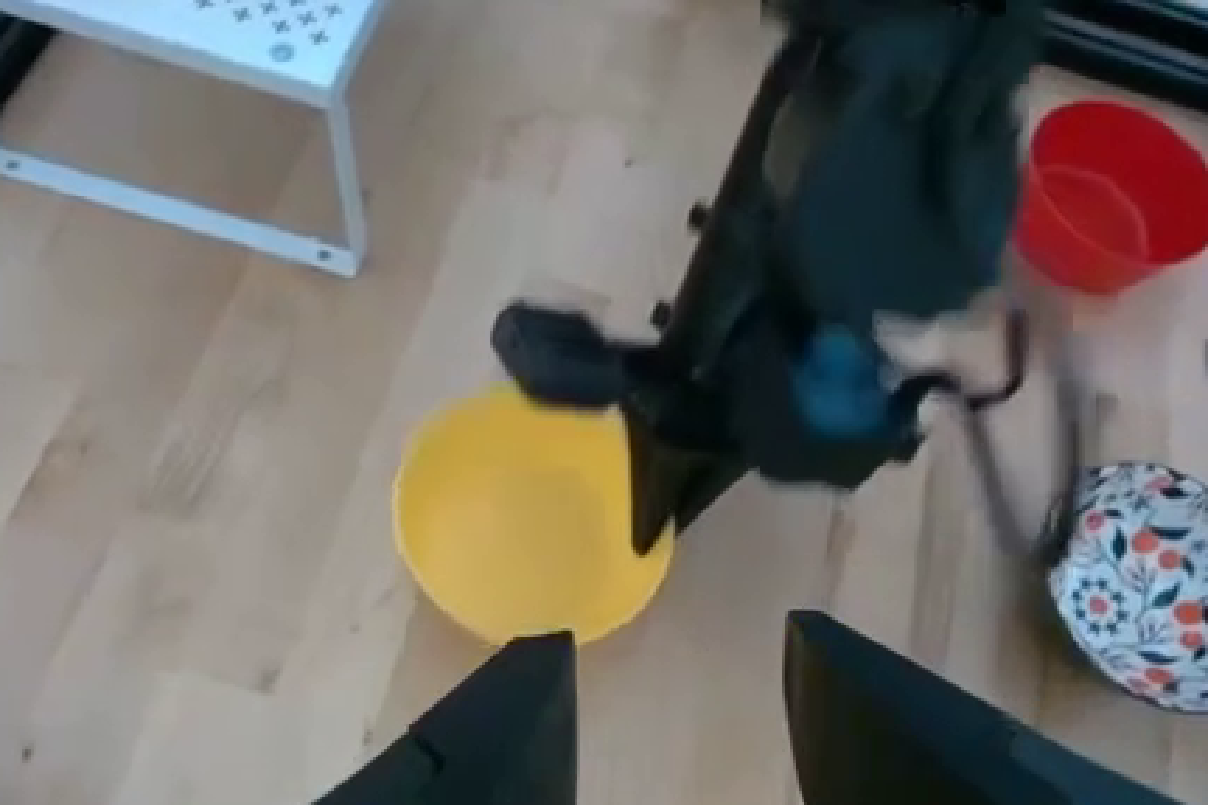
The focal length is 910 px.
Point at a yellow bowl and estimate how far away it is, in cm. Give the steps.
Location: (528, 565)
Edges: (471, 398), (581, 641)
Size in pixels = sqrt((581 - 471)^2 + (641 - 398)^2) = 267 px
Physical size ≈ 12.1 cm
Distance from the camera = focal length * physical size / size in pixels = 910 * 12.1 / 267 = 41.2 cm
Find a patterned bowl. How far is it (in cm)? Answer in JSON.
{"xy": [1161, 584], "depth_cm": 45.6}
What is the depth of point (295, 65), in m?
0.354
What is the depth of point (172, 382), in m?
0.443
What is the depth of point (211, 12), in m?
0.358
